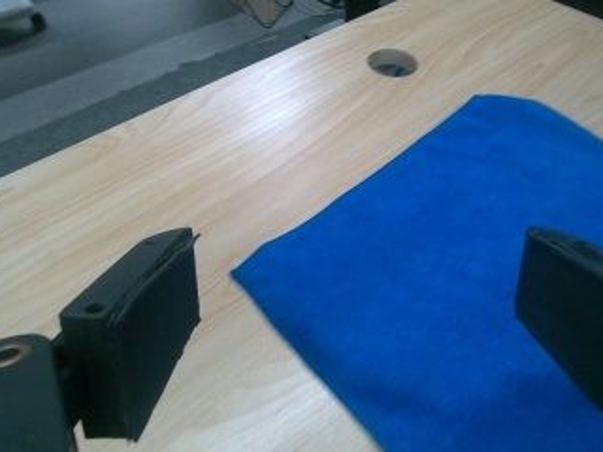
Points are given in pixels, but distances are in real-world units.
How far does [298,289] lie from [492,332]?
114mm

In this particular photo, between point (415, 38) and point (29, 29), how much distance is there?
65.70 inches

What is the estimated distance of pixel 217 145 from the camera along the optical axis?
1.065 ft

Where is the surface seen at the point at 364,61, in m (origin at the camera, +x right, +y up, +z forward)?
(0.062, 0.161, 0.397)

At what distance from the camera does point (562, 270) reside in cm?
8.2

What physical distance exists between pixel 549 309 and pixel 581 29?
1.614 feet

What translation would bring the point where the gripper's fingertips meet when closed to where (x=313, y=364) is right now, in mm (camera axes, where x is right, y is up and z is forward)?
(-6, -67, 108)

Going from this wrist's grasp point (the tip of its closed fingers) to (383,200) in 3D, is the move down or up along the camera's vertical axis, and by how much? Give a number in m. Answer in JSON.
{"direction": "up", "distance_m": 0.025}

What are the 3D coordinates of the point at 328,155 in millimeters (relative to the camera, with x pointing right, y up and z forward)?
(21, 55, 319)

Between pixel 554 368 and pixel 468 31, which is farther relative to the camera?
pixel 468 31

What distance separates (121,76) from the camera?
1367mm

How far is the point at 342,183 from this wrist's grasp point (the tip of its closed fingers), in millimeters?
192

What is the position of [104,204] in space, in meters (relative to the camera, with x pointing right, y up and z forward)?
(-0.138, 0.015, 0.290)

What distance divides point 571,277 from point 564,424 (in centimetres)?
16.3

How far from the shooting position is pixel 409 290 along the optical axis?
24.6cm

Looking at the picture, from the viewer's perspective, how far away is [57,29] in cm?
153.5

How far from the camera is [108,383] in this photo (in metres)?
0.066

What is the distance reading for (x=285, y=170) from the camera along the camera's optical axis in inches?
12.15

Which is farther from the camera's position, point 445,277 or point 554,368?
point 445,277

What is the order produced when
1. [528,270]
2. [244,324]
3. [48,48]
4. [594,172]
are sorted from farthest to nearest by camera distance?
[48,48] > [594,172] > [244,324] > [528,270]

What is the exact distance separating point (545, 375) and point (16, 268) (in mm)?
315

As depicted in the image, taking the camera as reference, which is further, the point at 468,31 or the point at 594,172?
the point at 468,31

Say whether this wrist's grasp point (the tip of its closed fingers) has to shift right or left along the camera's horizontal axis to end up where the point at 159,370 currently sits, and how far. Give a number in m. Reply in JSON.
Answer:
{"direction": "left", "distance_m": 0.040}

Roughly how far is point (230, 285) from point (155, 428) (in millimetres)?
85

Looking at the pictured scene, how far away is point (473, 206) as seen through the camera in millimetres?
285

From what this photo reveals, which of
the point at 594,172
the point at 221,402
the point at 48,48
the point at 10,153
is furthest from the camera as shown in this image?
the point at 48,48

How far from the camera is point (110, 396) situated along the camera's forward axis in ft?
0.218
